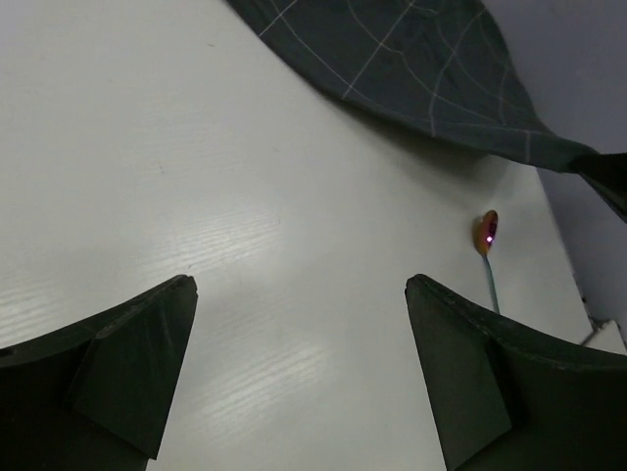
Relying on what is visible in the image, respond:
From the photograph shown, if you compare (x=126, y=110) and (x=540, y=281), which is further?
(x=540, y=281)

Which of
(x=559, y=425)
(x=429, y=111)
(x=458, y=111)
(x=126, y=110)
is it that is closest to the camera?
(x=559, y=425)

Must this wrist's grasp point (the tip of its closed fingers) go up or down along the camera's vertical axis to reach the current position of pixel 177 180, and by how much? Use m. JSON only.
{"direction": "up", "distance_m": 0.063}

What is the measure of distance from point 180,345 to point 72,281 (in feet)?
0.49

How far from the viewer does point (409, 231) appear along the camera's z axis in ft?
1.37

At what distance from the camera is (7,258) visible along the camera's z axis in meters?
0.23

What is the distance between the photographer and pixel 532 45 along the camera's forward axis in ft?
1.93

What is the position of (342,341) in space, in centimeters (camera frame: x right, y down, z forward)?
(2.3, 9.0, 34.3)

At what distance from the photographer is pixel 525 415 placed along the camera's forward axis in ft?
0.23

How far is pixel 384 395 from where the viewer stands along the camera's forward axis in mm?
355

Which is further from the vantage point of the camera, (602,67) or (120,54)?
(602,67)

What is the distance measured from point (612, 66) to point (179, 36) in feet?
1.84

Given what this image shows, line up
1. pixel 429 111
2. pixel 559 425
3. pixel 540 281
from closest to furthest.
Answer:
1. pixel 559 425
2. pixel 429 111
3. pixel 540 281

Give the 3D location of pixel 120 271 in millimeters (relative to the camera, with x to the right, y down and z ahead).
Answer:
(-133, 20, 258)

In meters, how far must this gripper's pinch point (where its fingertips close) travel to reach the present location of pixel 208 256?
0.16

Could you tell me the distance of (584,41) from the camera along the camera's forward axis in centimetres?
53.6

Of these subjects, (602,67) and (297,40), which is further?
(602,67)

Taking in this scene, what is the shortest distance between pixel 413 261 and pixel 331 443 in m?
0.20

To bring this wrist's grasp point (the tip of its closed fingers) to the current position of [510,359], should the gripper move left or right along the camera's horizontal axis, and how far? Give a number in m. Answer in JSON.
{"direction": "right", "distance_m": 0.044}

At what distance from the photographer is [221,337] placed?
28.8cm

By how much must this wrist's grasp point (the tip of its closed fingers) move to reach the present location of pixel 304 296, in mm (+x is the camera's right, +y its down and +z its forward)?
(-5, 32, 183)

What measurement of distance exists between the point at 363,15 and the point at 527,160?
0.25 metres

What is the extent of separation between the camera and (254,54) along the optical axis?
14.16 inches

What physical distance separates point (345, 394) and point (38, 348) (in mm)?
290

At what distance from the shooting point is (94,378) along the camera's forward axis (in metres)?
0.08

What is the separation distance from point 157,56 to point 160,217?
0.445 feet

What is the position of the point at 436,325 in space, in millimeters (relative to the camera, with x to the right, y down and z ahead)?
(37, 26, 119)
